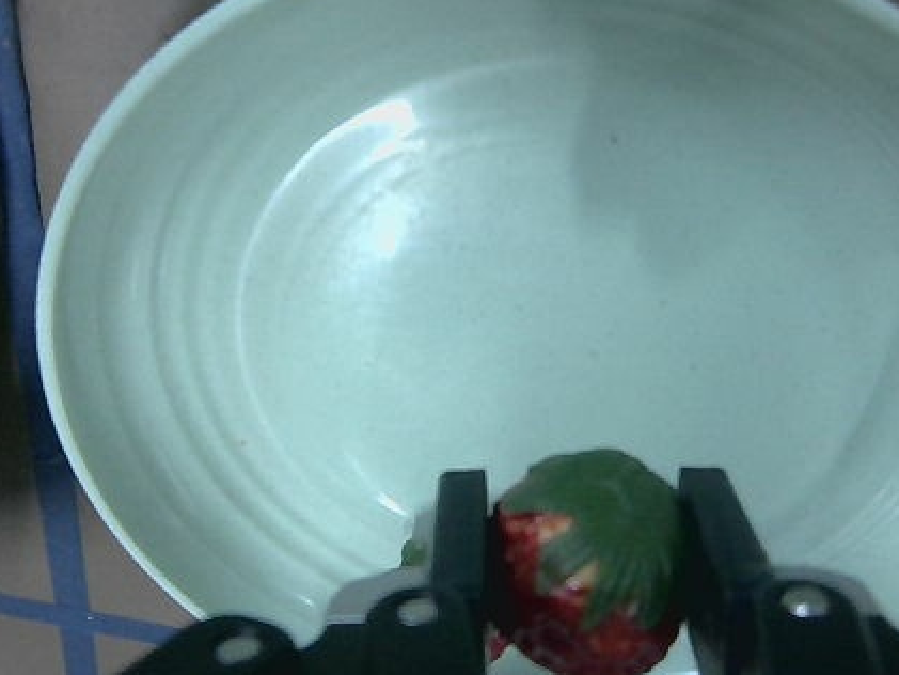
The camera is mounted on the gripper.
**Question:** Find: distance between gripper tips and the pale mint-green plate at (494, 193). Report lengths in centimeters.
**Answer:** 6.1 centimeters

